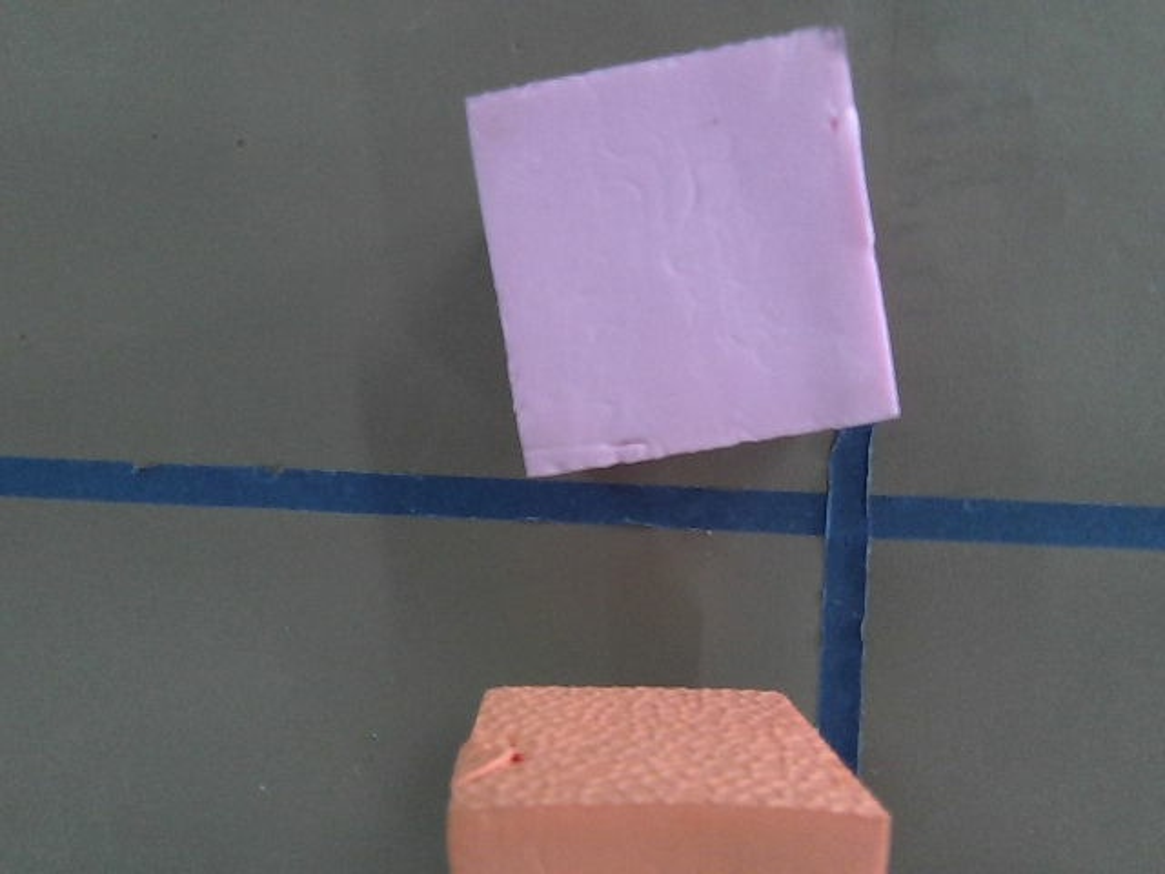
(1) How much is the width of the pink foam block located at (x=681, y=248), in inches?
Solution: To grasp the pink foam block located at (x=681, y=248), the gripper must open about 2.3 in.
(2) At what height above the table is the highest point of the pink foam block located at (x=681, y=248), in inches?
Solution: Measured up from the table, the highest point of the pink foam block located at (x=681, y=248) is at 2.3 in.
